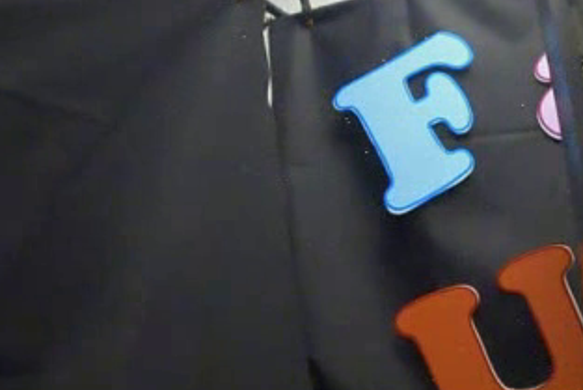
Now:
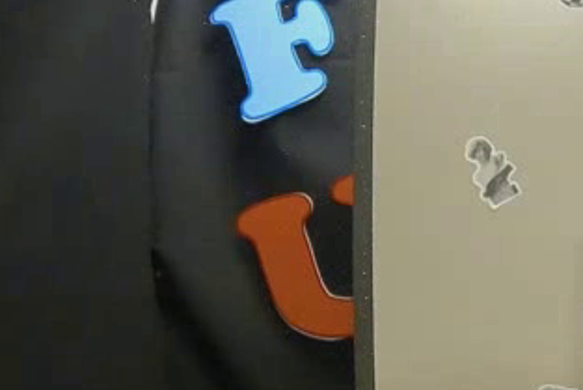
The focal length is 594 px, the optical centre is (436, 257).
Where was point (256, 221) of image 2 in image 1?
[416, 319]
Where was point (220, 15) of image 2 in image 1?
[344, 100]
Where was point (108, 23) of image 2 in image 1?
[226, 115]
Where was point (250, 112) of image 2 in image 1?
[395, 203]
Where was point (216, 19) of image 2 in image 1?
[341, 104]
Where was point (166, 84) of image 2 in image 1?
[298, 180]
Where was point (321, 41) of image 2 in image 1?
[460, 119]
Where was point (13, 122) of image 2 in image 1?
[138, 229]
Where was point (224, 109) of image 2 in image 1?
[365, 201]
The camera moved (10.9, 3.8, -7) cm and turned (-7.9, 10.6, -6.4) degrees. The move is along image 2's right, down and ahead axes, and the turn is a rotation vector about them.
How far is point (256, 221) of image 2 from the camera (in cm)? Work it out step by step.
In image 1: (416, 319)
Lens distortion: too large to triangulate
Estimated depth ≈ 103.1 cm
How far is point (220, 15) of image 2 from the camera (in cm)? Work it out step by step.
In image 1: (344, 100)
Lens distortion: too large to triangulate
Estimated depth ≈ 99.1 cm
